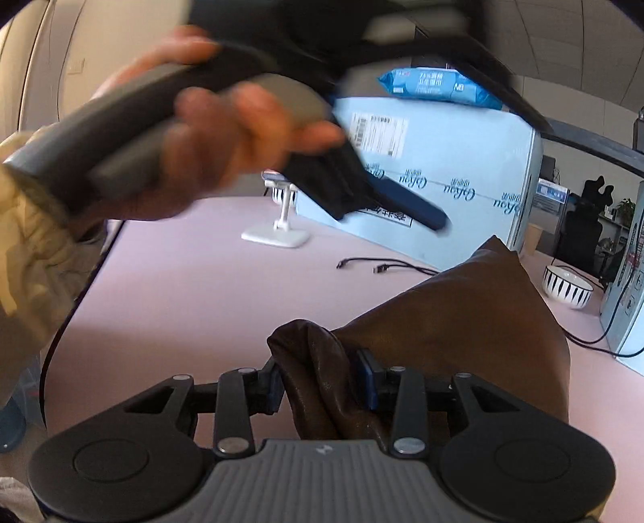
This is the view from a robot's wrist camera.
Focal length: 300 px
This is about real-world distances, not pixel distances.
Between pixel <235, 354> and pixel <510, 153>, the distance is 41.9 cm.
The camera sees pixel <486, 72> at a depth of 8.7 cm.
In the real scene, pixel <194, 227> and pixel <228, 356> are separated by 35.2 cm, point to point.
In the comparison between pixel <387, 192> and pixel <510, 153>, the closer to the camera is pixel <387, 192>.
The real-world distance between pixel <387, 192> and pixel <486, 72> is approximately 8.8 cm.
